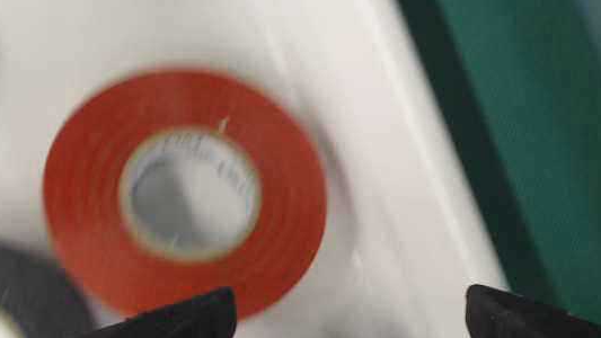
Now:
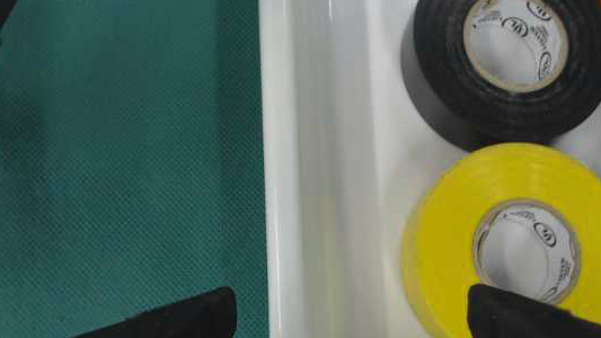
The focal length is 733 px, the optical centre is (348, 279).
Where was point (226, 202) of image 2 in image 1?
out of view
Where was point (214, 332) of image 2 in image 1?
on the gripper
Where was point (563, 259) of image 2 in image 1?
out of view
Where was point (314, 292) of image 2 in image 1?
out of view
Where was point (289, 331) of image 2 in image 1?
out of view
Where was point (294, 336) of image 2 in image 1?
out of view
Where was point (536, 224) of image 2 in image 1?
out of view
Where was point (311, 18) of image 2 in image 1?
out of view
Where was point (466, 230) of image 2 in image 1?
out of view
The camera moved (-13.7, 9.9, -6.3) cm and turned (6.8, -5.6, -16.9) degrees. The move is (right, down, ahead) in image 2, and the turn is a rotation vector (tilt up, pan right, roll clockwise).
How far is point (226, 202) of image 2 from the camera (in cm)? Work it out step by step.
Same point in image 1: out of view, so can't triangulate
Depth by eye ≈ 23.9 cm
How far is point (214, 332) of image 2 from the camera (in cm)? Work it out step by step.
Same point in image 1: it moves with the camera, so can't triangulate
Depth by eye ≈ 14.2 cm
